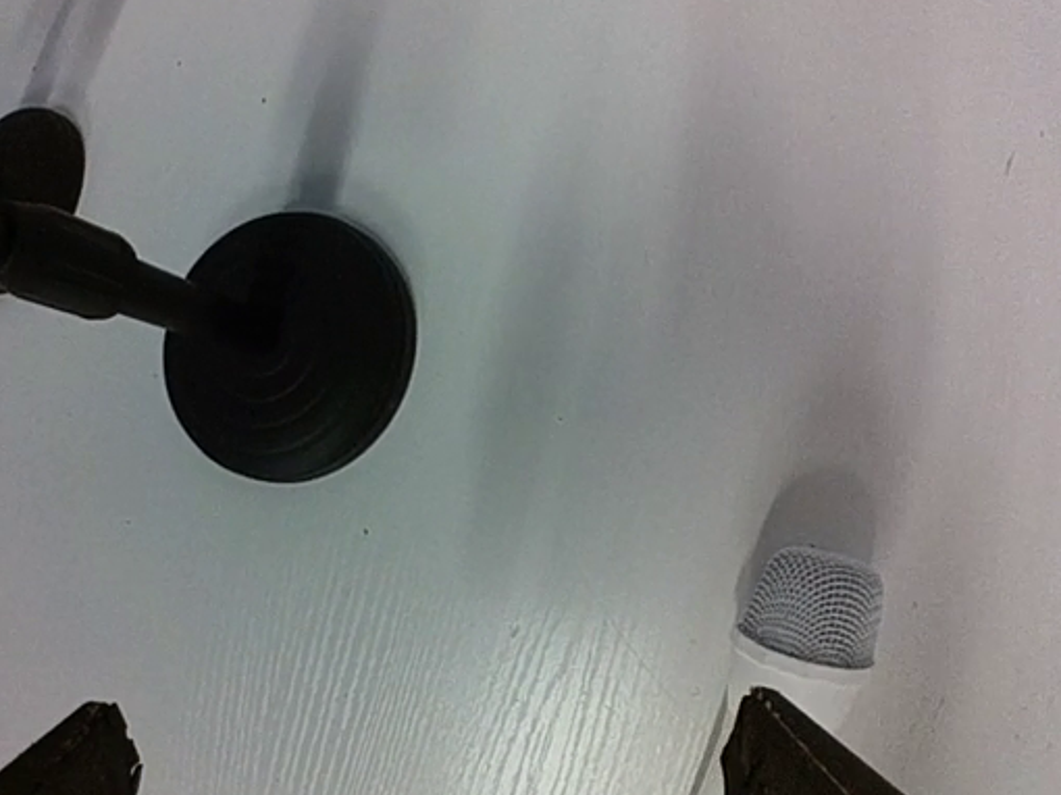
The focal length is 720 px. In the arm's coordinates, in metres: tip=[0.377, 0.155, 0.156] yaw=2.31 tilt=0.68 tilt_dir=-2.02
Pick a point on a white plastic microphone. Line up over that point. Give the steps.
White plastic microphone: pixel (804, 639)
Going straight down, the gripper lands at: (557, 601)
Error right in the picture: about 0.079 m
Error up in the picture: about -0.008 m
Picture right, in the arm's axes = (cos(yaw), sin(yaw)) = (cos(2.31), sin(2.31)) = (-0.674, 0.739)
Picture up, in the arm's axes = (-sin(yaw), cos(yaw)) = (-0.739, -0.674)
Move = error right * picture right + error up * picture up = 0.079 * (-0.674, 0.739) + (-0.008) * (-0.739, -0.674) = (-0.047, 0.064) m
Goal = tip + move = (0.377, 0.155) + (-0.047, 0.064) = (0.330, 0.219) m
Distance to move = sqrt((-0.047)^2 + 0.064^2) = 0.079 m
Lined up before the move (within 0.02 m)? 0.079 >= 0.02, so no
